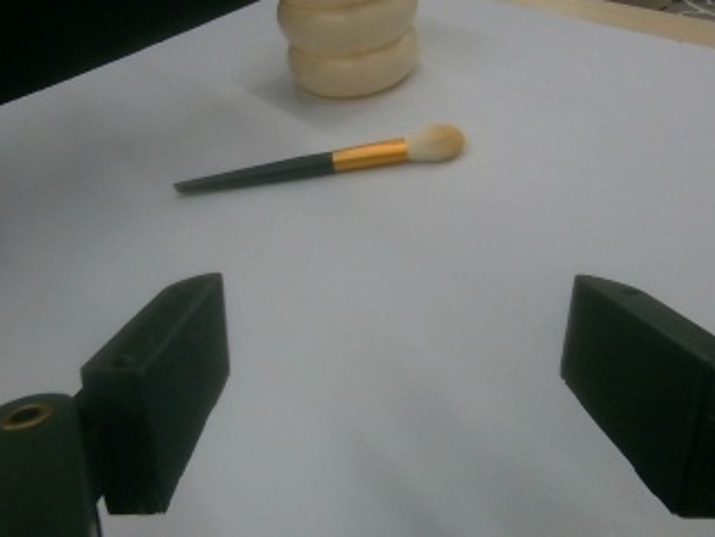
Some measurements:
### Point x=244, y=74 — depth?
416 millimetres

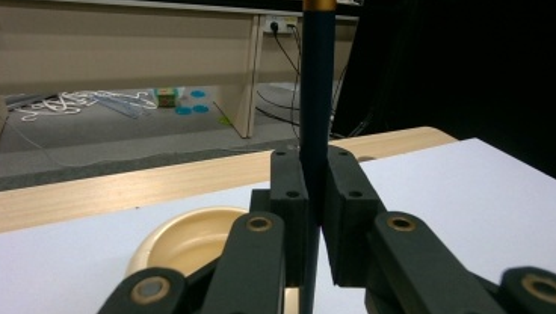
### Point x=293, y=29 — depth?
1607 millimetres

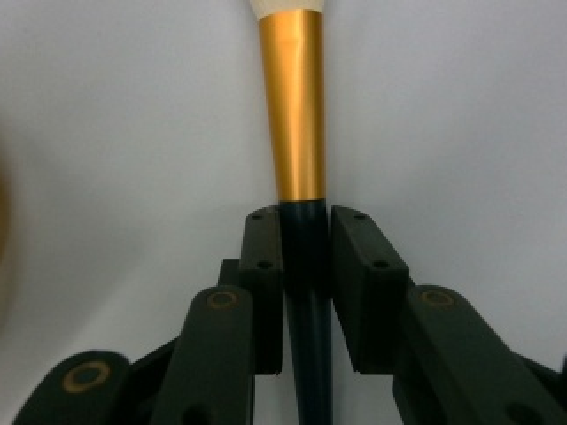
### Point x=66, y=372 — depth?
55 millimetres

